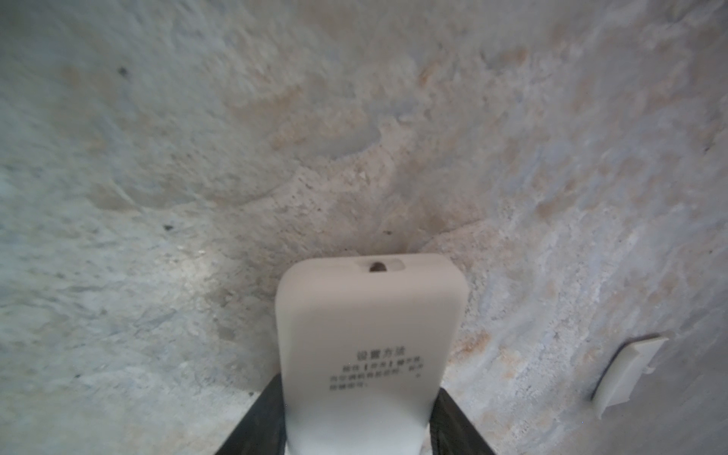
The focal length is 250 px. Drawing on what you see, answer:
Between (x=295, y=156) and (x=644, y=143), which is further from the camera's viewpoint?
(x=644, y=143)

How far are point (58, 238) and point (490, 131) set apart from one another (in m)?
0.12

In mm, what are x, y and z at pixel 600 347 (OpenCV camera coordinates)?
(134, 53, 136)

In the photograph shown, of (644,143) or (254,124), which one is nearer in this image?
(254,124)

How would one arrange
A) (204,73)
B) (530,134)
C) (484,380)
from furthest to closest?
1. (484,380)
2. (530,134)
3. (204,73)

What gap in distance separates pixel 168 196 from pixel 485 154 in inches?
3.53

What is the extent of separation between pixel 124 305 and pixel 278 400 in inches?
2.00

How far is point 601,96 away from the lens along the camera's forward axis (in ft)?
0.26

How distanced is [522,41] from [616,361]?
0.561 feet

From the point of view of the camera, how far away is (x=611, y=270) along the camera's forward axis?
113mm

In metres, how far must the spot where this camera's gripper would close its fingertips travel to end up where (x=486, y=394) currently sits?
0.08

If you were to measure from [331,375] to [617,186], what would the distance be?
12.1cm

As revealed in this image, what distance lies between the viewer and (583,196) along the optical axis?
0.306ft

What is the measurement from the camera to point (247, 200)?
0.223 feet

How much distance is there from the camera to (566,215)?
95 mm

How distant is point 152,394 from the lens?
8.5 centimetres

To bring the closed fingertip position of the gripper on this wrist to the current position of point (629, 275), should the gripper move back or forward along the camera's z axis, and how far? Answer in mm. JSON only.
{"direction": "forward", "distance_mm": 24}

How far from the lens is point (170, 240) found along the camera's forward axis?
0.221ft

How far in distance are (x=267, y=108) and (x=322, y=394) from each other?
0.07 m

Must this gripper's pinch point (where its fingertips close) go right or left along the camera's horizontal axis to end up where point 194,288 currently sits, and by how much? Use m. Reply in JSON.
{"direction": "left", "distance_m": 0.045}

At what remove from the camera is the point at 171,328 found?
7.7cm

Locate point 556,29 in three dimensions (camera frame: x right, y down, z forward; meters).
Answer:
(0.056, -0.054, 0.069)

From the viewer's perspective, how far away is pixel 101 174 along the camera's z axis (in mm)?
59

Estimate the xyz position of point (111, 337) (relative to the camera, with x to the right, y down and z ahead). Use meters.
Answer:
(-0.070, 0.026, 0.074)

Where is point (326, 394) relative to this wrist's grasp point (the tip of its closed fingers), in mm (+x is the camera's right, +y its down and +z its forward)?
(-6, -10, -22)

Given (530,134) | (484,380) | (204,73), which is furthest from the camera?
(484,380)

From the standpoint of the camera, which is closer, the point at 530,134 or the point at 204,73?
the point at 204,73
